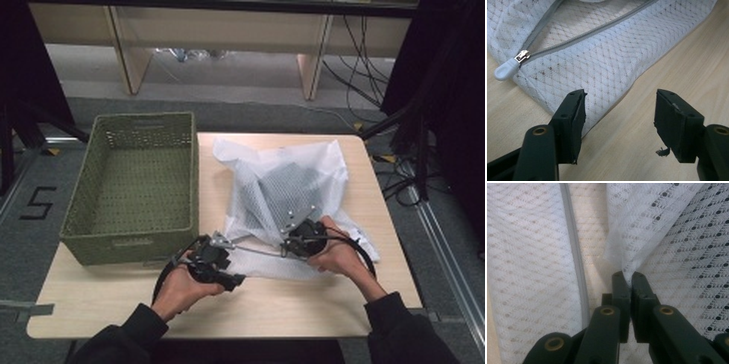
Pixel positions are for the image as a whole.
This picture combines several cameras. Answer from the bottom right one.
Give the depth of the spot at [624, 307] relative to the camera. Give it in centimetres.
approx. 8.0 centimetres
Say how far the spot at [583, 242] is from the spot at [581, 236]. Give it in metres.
approx. 0.004 metres
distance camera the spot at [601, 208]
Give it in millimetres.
approx. 133 millimetres
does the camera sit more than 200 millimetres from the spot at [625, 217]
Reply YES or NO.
NO
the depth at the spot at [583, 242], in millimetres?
approx. 126 millimetres
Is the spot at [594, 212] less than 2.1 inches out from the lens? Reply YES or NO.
NO
